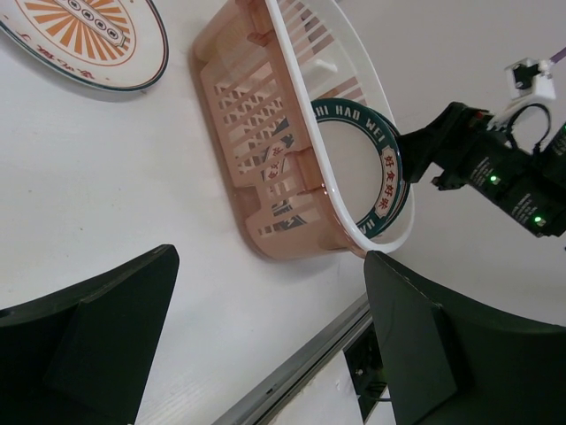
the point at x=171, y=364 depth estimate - 34 centimetres.
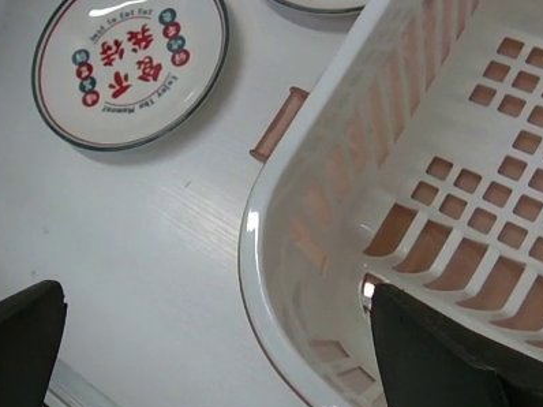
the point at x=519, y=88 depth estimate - 41 centimetres.
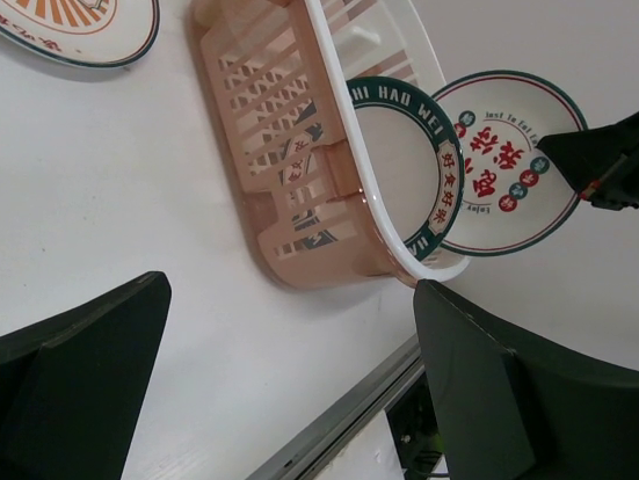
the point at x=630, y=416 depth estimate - 5 centimetres.
